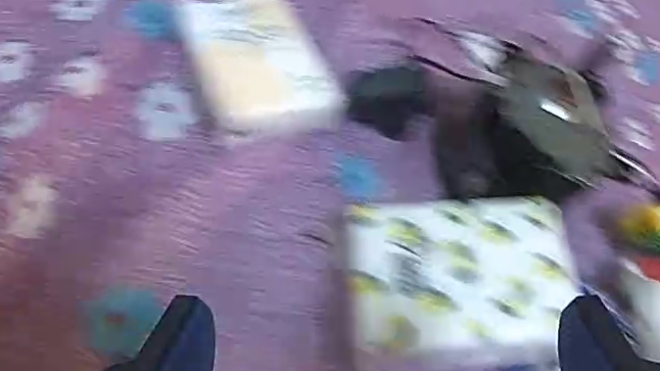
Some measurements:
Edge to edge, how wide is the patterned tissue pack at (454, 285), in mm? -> around 76mm
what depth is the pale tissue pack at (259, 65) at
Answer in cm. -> around 22.3cm
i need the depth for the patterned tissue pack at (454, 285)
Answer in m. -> around 0.185m
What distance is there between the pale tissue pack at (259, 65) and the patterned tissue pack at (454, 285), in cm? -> around 10.9cm
